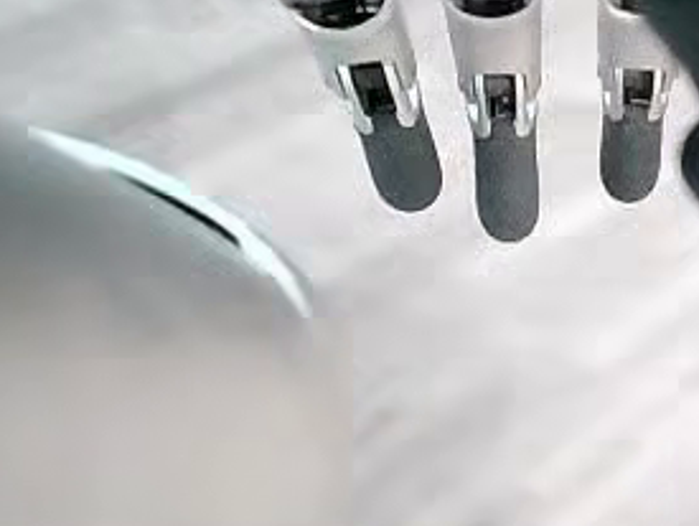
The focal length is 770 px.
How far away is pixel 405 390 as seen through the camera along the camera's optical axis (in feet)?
1.822

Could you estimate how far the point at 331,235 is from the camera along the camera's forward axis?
1.844 feet

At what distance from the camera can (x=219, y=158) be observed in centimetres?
55.9

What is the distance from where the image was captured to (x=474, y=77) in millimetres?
146

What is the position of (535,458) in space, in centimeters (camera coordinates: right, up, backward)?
(14.1, -15.0, -56.7)

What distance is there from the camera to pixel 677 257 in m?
0.618

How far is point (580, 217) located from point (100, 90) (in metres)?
0.348

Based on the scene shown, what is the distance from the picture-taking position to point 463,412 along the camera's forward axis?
561 millimetres

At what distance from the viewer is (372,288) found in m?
0.562

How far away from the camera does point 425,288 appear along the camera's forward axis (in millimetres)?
569

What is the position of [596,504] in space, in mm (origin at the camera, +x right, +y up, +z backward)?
(193, -192, -572)

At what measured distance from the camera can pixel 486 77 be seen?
14.6 cm

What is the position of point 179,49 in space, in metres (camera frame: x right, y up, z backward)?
(-0.106, 0.140, -0.570)
